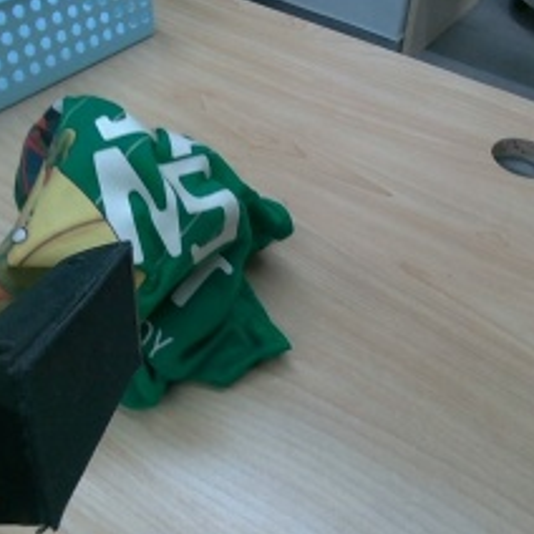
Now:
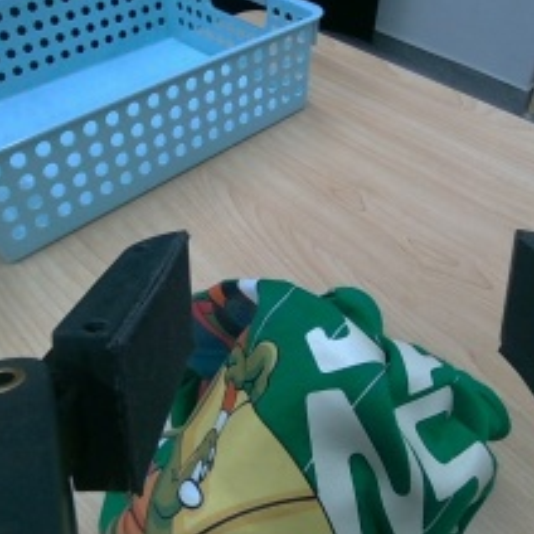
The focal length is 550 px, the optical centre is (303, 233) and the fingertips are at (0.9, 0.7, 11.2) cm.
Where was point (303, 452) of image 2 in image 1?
[94, 191]
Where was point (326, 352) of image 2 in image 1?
[108, 129]
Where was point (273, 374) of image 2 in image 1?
[72, 147]
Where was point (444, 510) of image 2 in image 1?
[195, 220]
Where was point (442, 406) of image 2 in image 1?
[198, 167]
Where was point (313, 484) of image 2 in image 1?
[102, 211]
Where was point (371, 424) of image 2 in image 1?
[139, 168]
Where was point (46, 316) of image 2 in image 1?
out of view
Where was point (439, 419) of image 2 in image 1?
[198, 177]
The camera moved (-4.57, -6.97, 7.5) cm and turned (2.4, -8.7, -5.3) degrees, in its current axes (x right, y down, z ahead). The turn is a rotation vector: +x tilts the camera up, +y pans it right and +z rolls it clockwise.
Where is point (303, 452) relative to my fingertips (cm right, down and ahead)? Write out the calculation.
Same point in image 1: (94, 191)
Lens distortion: small
With the camera's turn undone = (94, 191) rotated by (-2.4, 8.7, 5.3) degrees = (189, 201)
Disparity in y = 201 − 452 = -251 px
Pixels from centre = 201 − 233 = -32 px
Depth = (focal length × move down − pixels from centre × move ahead) / disparity = (550 × (-6.97) − (-32) × 7.5) / (-251) = (-3833.5 − (-240)) / (-251) = -3593.5 / (-251) = 14.3 cm
Right of the camera = (x − centre x) × depth / focal length = (303 − 303) × 14.3 / 550 = 0.0 cm
Down from the camera = (y − centre y) × depth / focal length = (452 − 233) × 14.3 / 550 = 5.7 cm
Offset = (right, down, depth) − fingertips = (0.0, 5.7, 14.3) − (0.9, 0.7, 11.2) = (-0.9, 5.0, 3.1) cm
Would closing now pinch that exact spot? no
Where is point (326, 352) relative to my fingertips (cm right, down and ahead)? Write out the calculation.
Same point in image 1: (108, 129)
Lens distortion: small
With the camera's turn undone = (108, 129) rotated by (-2.4, 8.7, 5.3) degrees = (208, 143)
Disparity in y = 143 − 352 = -209 px
Pixels from centre = 143 − 233 = -90 px
Depth = (focal length × move down − pixels from centre × move ahead) / disparity = (550 × (-6.97) − (-90) × 7.5) / (-209) = (-3833.5 − (-675)) / (-209) = -3158.5 / (-209) = 15.1 cm
Right of the camera = (x − centre x) × depth / focal length = (326 − 303) × 15.1 / 550 = 0.6 cm
Down from the camera = (y − centre y) × depth / focal length = (352 − 233) × 15.1 / 550 = 3.3 cm
Offset = (right, down, depth) − fingertips = (0.6, 3.3, 15.1) − (0.9, 0.7, 11.2) = (-0.3, 2.6, 3.9) cm
Would closing now pinch that exact spot? no
